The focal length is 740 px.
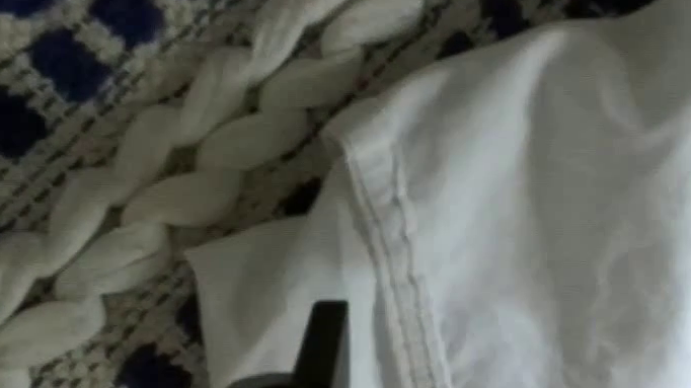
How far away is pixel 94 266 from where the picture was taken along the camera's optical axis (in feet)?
0.655

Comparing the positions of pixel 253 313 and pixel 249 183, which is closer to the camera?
pixel 253 313

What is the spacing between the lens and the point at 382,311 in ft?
0.638

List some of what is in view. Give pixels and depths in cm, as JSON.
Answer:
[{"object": "white cloth", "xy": [595, 213], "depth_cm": 20.2}]

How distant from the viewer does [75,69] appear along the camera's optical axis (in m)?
0.204

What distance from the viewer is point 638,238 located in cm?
20.1

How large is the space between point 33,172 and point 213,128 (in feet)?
0.156

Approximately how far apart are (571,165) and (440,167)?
0.039 metres

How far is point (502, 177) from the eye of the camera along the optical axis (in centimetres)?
20.3

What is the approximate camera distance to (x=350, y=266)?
0.618 ft

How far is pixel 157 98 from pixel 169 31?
0.71 inches

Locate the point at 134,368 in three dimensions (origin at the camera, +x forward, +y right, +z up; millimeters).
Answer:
(204, -57, -47)

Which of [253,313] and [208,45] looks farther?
[208,45]

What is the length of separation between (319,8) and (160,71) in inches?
1.82

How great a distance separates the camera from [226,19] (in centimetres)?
21.0

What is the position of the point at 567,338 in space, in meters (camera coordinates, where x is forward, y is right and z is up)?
(0.207, 0.064, -0.042)

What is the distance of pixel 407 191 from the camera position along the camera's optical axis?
0.628ft
